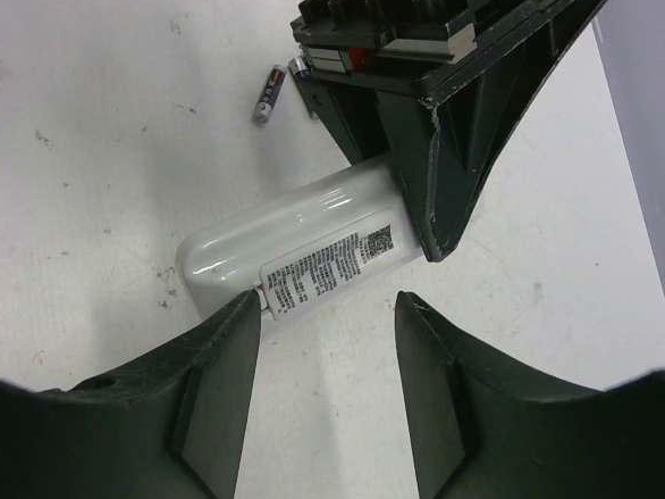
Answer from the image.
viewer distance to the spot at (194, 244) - 142 mm
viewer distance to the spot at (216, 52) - 278 mm
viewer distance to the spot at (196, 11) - 276 mm
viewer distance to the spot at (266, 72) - 295 mm
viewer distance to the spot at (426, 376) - 100 mm
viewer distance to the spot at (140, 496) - 63 mm
